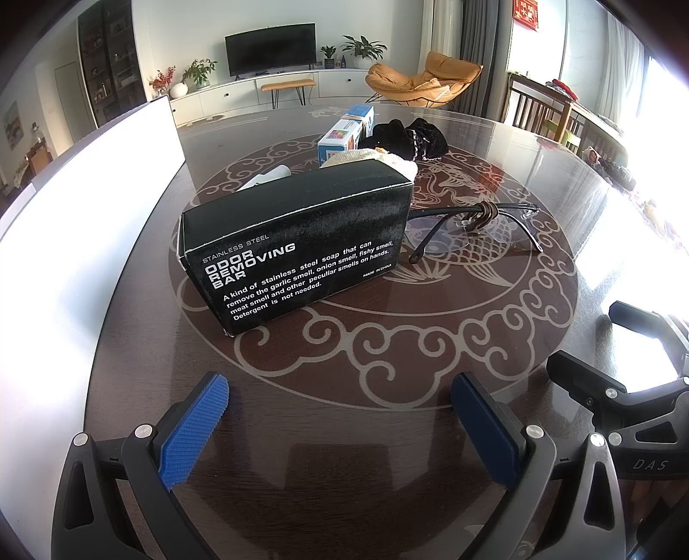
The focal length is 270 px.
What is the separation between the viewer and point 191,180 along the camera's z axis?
0.238 metres

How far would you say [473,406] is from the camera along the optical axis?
87 millimetres

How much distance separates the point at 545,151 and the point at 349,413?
612 mm

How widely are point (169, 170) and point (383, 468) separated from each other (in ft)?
1.123

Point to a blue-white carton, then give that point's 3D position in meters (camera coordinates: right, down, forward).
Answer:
(347, 134), at (0.007, -0.138, 0.190)

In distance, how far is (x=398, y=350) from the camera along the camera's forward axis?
126 mm

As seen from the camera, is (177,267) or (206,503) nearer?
(206,503)

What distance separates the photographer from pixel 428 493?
0.086 metres

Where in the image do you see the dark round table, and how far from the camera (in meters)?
(345, 431), 0.104 meters

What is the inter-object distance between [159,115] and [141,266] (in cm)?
19.2

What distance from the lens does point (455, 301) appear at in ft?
0.466

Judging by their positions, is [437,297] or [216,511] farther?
[437,297]

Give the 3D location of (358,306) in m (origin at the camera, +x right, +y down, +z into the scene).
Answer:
(0.010, 0.003, 0.141)

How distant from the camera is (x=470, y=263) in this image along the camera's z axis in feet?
0.525

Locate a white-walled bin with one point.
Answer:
(73,207)

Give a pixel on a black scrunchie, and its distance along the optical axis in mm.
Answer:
(409,136), 211 mm

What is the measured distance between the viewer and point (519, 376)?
0.114 metres

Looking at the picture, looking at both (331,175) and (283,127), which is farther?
(283,127)

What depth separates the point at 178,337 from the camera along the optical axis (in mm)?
130

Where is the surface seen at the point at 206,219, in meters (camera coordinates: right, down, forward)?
(-0.053, -0.032, 0.094)

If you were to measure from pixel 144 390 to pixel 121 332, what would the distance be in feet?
0.165
